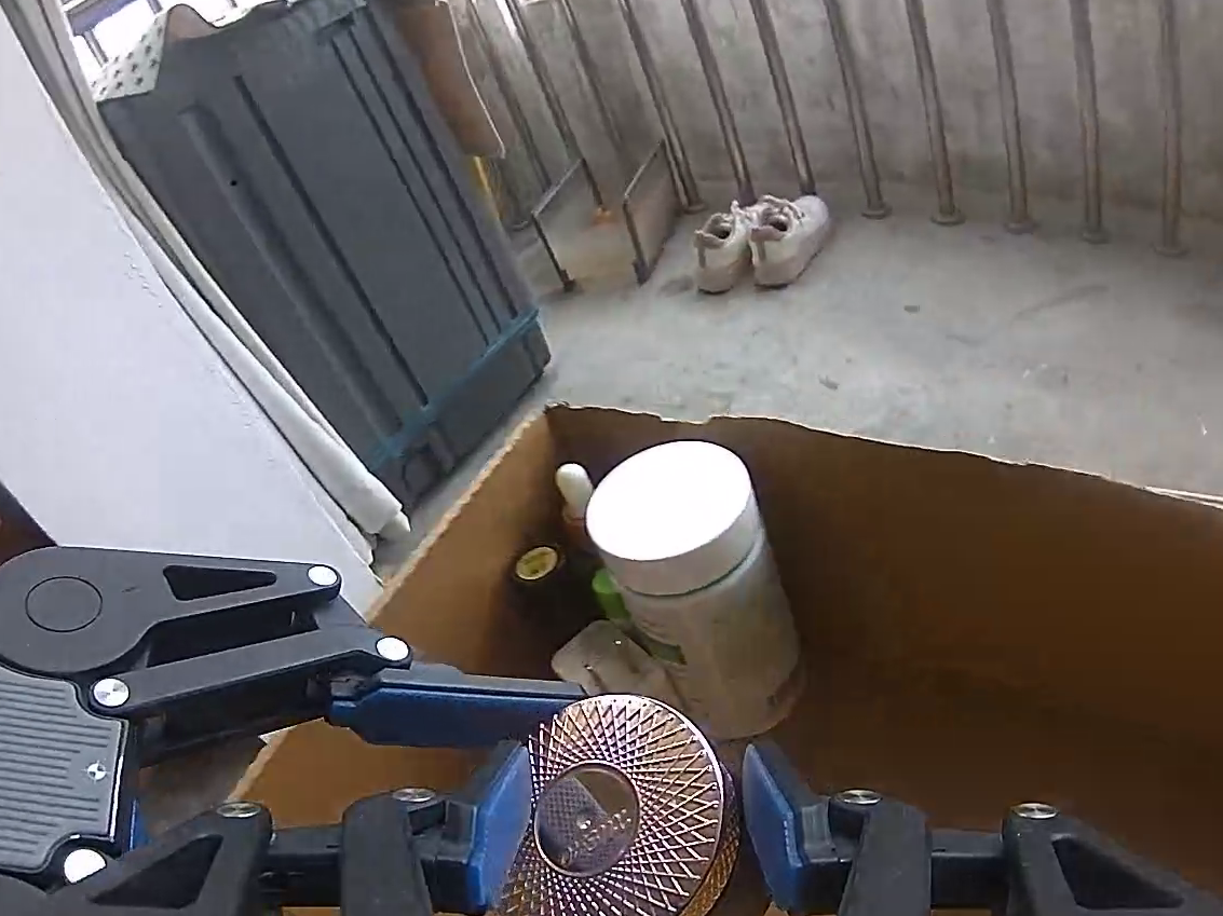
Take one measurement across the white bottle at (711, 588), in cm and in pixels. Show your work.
Actual size ≈ 4.7 cm
Endpoints: (630, 614), (775, 568)
Apparent size = √((775 - 630)² + (614 - 568)²) = 152 px
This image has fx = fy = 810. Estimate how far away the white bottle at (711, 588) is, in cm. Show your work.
Distance from the camera = focal length · actual size / apparent size = 810 · 4.7 / 152 = 25.0 cm
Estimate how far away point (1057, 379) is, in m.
0.96
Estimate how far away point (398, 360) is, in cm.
105.5
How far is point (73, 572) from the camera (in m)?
0.15
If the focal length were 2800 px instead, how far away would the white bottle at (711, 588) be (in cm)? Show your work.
Distance from the camera = focal length · actual size / apparent size = 2800 · 4.7 / 152 = 86.6 cm
